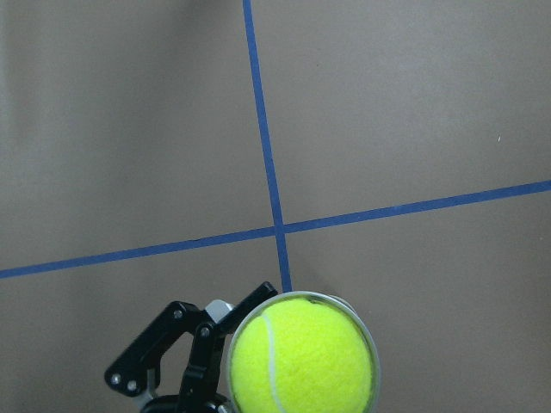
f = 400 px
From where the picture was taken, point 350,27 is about 18.4 in away.
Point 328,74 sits 18.1 in from the camera.
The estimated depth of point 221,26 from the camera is 19.7 in.
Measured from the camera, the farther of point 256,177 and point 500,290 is point 256,177.
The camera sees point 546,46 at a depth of 16.6 in.
